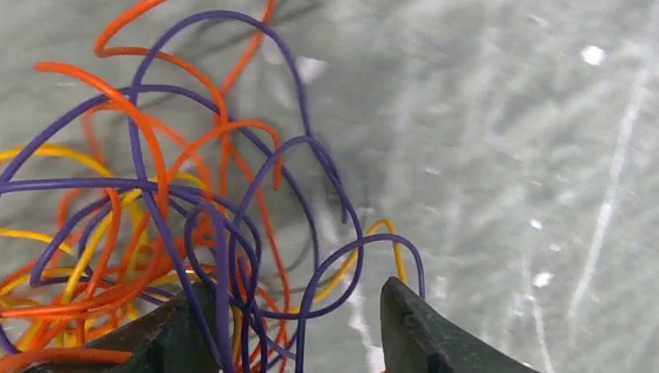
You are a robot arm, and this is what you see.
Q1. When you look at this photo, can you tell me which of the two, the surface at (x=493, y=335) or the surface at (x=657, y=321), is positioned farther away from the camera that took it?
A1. That would be the surface at (x=657, y=321).

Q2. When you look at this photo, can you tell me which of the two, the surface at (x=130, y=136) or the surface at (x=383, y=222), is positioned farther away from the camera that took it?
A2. That would be the surface at (x=383, y=222).

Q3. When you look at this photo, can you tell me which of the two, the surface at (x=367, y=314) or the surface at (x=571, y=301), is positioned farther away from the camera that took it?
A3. That would be the surface at (x=571, y=301).

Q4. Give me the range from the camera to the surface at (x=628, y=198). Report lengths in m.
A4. Somewhere near 0.226 m.

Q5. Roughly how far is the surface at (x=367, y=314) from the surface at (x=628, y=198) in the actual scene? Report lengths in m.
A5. Around 0.129 m, point to point.

